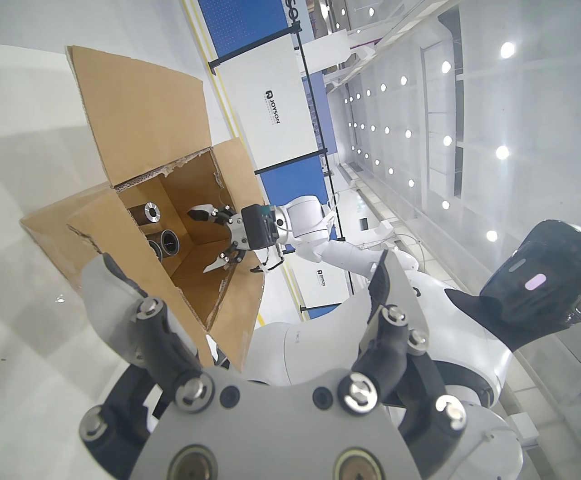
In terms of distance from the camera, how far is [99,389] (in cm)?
29.4

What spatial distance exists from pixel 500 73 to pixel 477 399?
17.659ft

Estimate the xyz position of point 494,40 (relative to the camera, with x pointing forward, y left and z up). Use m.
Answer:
(3.064, -3.593, 3.373)

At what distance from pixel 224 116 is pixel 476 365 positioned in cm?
323.1

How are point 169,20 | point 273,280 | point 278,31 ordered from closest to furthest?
point 169,20 < point 278,31 < point 273,280

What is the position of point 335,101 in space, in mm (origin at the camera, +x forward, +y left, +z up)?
(6678, -1822, 4474)

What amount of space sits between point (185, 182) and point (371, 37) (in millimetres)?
6242

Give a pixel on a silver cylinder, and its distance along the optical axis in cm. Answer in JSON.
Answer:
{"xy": [152, 213], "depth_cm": 41.1}

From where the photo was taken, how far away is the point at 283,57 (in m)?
2.439

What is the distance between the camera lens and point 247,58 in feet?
8.205

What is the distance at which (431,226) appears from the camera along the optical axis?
560.1cm

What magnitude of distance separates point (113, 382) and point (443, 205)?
658.7 cm

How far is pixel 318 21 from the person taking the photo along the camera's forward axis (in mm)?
4037

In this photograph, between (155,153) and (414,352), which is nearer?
(414,352)

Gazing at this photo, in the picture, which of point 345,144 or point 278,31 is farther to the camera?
point 345,144

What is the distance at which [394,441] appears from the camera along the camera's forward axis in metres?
0.047

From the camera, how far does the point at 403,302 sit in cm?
9.1

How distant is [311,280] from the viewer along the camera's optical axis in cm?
390.2
